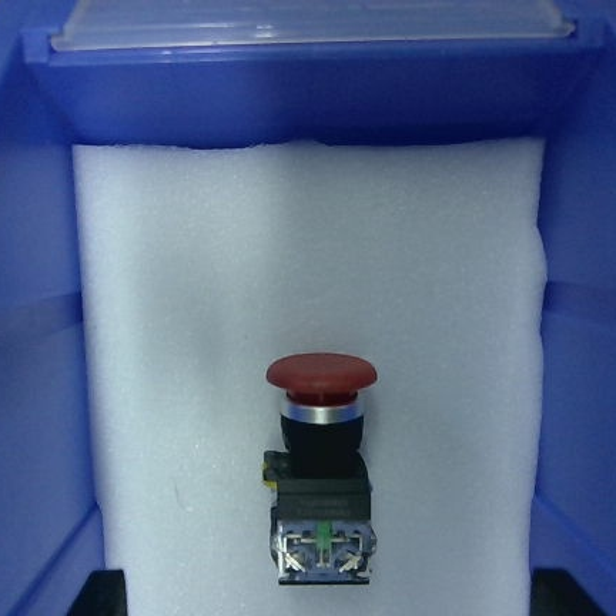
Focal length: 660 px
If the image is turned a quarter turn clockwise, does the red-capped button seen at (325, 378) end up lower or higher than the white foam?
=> lower
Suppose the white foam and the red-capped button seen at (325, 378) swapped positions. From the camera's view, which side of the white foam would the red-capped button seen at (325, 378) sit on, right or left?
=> left
